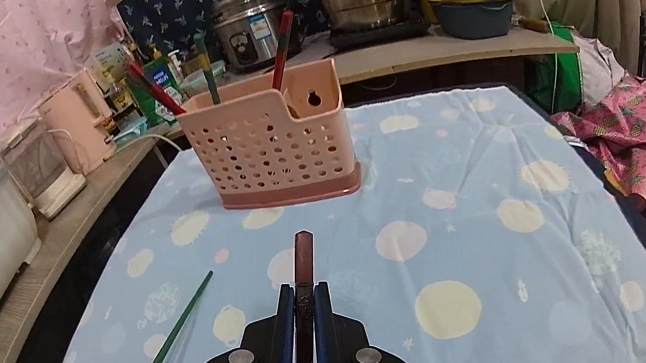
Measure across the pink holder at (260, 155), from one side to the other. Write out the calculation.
Actual size: about 16.0 cm
Edge pixels: (253, 77), (284, 204)
Size in pixels = sqrt((284 - 253)^2 + (204 - 77)^2) = 131 px
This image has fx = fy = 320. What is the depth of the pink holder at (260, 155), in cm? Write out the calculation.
Depth = focal length * actual size / size in pixels = 320 * 16.0 / 131 = 39.1 cm
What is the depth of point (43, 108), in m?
0.584
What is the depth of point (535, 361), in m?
0.167
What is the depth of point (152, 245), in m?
0.414
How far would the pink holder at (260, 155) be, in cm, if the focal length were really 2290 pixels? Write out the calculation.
Depth = focal length * actual size / size in pixels = 2290 * 16.0 / 131 = 279.7 cm
